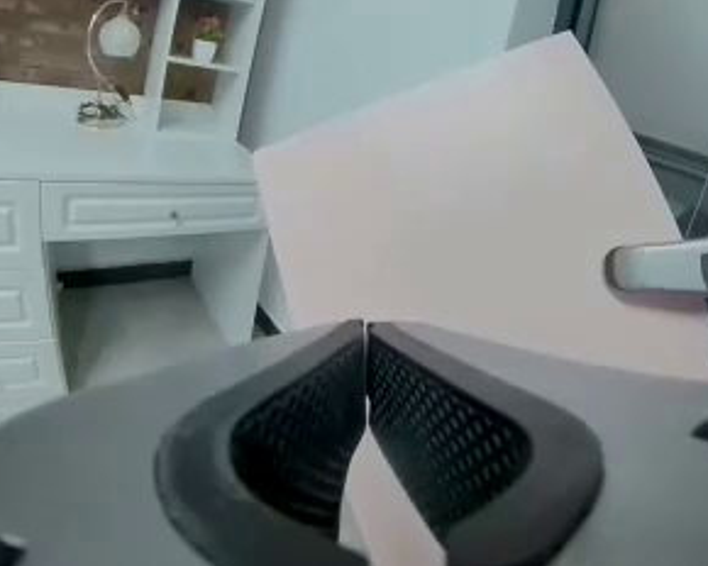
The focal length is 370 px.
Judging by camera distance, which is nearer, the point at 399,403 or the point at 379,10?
the point at 399,403

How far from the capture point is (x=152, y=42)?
1.042 meters

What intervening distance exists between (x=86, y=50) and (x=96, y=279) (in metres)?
0.921

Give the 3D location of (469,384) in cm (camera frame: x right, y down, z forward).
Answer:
(2.3, 2.1, 7.6)

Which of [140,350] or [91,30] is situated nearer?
[91,30]

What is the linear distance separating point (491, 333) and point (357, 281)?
8.3 cm

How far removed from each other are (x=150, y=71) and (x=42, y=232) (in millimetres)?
692

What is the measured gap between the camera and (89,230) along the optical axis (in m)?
0.743

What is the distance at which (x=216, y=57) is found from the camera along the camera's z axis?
1.164 m

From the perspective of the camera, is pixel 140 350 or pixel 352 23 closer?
pixel 352 23

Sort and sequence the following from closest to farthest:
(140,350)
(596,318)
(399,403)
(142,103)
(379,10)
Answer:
(399,403) < (596,318) < (379,10) < (142,103) < (140,350)

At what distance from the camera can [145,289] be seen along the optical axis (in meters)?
1.529

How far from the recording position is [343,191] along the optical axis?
0.230m

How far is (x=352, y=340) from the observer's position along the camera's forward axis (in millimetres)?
105

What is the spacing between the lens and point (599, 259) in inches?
7.69

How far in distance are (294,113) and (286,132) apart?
0.084m

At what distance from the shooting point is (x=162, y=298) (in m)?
1.525

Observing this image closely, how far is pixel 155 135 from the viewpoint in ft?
3.259

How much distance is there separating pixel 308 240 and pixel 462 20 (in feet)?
2.537

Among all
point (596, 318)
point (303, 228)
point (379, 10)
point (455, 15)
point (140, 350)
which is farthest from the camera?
point (140, 350)

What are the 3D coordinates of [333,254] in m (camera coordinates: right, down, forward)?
(-0.013, -0.017, 0.233)

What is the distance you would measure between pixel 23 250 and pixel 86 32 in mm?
815

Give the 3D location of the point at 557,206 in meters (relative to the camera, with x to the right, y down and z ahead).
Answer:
(0.119, -0.039, 0.198)
